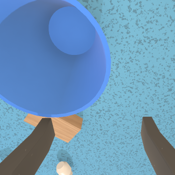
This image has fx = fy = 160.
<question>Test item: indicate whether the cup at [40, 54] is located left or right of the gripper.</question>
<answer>left</answer>
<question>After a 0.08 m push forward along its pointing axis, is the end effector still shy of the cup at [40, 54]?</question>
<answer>no</answer>
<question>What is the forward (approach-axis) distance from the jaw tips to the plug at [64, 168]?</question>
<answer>approx. 8.5 cm</answer>
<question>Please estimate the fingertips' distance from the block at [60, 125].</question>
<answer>approx. 12.3 cm</answer>
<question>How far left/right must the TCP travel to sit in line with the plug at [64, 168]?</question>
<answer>left: 7.3 cm</answer>
